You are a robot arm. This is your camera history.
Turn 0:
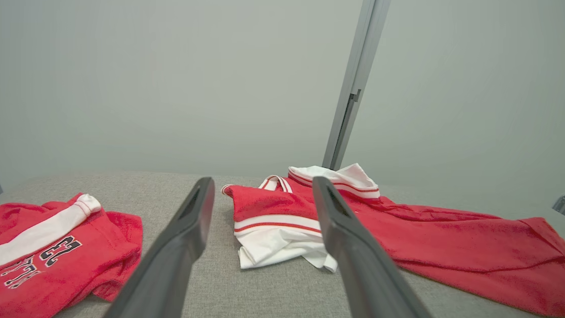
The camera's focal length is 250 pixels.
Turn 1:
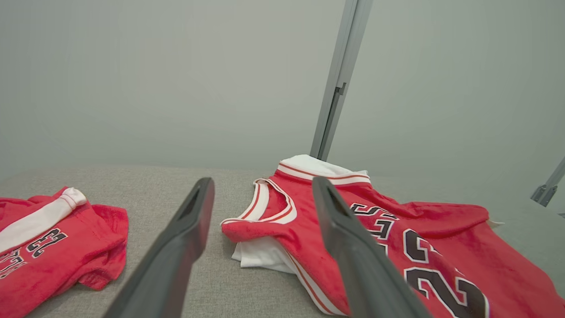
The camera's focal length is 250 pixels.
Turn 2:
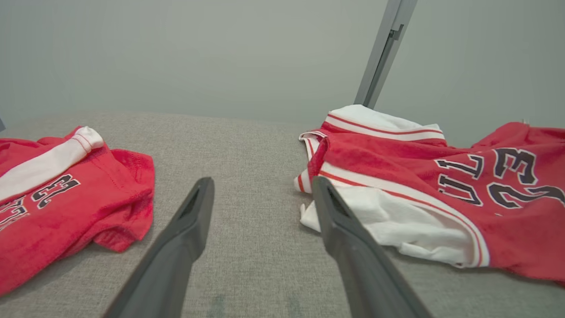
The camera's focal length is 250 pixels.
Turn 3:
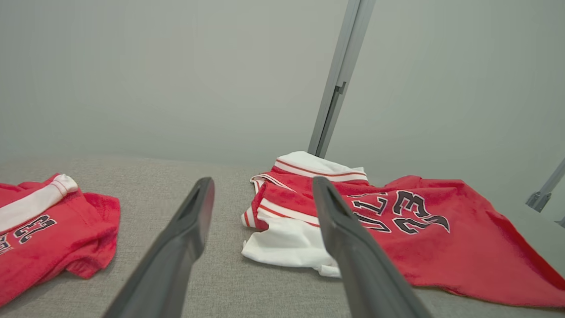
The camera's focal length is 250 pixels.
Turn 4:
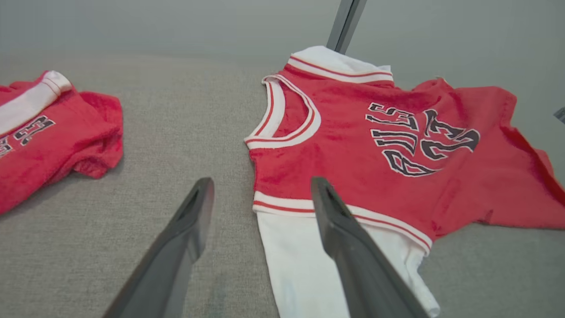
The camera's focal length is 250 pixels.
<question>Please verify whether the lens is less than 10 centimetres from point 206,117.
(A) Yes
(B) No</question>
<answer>(B)</answer>
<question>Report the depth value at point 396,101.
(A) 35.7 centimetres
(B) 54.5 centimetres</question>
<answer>(A)</answer>
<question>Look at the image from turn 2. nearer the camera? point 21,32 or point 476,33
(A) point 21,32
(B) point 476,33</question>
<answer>(A)</answer>
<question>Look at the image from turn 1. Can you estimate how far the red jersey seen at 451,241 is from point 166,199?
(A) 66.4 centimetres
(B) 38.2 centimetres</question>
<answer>(B)</answer>
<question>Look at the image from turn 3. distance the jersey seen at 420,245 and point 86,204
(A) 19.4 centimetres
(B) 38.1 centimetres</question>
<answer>(B)</answer>
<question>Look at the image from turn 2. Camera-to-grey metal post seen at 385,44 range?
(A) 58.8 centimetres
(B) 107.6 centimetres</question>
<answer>(A)</answer>
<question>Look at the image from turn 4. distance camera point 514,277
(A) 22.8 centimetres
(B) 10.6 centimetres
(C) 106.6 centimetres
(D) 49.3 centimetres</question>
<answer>(A)</answer>
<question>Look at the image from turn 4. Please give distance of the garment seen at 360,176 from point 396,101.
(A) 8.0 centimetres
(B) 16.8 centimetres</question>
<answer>(B)</answer>
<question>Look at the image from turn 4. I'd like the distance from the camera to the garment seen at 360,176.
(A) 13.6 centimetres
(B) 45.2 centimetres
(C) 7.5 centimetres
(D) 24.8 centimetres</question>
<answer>(D)</answer>
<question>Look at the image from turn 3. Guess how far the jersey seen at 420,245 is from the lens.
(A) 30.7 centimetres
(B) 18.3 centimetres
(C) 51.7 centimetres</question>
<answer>(A)</answer>
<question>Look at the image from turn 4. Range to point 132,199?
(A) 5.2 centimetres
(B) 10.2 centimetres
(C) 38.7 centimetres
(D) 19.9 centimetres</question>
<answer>(D)</answer>
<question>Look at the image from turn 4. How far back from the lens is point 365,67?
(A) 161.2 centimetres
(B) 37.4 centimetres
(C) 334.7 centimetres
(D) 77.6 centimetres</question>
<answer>(B)</answer>
